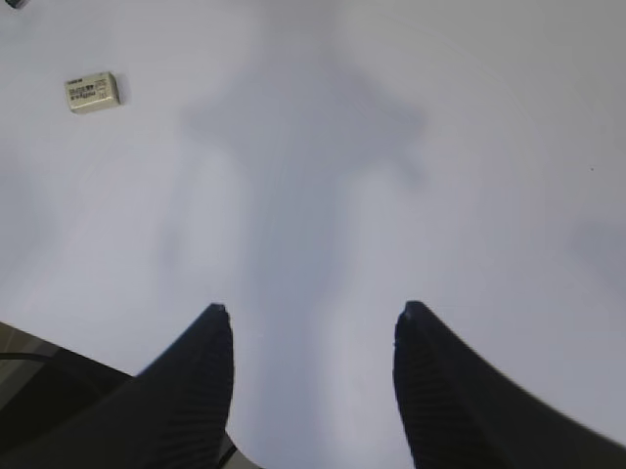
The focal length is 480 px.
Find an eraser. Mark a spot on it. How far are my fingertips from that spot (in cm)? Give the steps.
Where the fingertips would meet: at (309, 317), depth ≈ 12.1 cm
Eraser: at (93, 93), depth ≈ 34.0 cm
Ahead = object depth - fingertip depth = 34.0 - 12.1 = 21.9 cm
Right of the fingertips ≈ -15.4 cm
Down from the fingertips ≈ -11.2 cm
Straight-line distance = √(ahead² + right² + down²) = √(21.9² + (-15.4)² + (-11.2)²) = 29.0 cm
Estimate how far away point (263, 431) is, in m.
0.339
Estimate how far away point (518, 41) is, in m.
0.340
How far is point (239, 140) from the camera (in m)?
0.346
